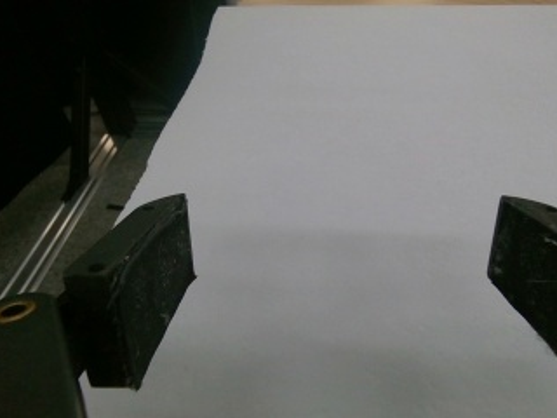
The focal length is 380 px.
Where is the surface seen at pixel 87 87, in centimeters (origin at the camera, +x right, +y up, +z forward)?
(-56.7, 36.2, 116.2)

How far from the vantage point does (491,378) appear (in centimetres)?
11.6

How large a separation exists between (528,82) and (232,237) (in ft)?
0.736

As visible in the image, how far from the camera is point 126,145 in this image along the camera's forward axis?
1.529 meters

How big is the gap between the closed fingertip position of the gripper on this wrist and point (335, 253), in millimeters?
44

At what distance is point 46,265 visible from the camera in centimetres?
114.8

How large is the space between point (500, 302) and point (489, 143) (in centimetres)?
10.1

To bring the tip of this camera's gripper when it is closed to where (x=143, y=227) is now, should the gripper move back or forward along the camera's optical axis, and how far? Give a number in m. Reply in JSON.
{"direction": "back", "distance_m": 0.028}

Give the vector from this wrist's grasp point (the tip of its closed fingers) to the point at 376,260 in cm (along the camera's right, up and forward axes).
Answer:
(2.3, -1.3, 3.8)

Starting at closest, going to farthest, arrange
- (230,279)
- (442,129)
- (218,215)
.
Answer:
1. (230,279)
2. (218,215)
3. (442,129)

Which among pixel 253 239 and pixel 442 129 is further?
pixel 442 129

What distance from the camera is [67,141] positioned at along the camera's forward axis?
1.236 metres

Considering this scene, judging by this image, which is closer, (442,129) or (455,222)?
(455,222)

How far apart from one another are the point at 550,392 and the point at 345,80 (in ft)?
0.669

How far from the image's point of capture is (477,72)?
0.834 feet

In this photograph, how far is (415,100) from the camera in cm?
23.2

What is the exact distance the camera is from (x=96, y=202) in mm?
1315

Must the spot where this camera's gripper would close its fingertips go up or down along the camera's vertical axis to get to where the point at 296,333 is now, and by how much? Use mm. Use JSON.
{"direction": "down", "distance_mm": 37}

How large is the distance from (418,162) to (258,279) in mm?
104

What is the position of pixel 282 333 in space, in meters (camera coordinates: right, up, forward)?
(0.002, -0.044, 0.134)

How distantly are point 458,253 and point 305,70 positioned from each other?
170 millimetres

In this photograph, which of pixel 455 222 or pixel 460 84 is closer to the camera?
pixel 455 222

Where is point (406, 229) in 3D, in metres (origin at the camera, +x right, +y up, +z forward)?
(0.056, -0.009, 0.161)

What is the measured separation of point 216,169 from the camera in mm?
194

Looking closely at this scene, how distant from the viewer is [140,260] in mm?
77

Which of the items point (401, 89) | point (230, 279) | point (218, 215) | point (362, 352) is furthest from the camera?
point (401, 89)

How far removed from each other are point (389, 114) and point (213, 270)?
0.140 meters
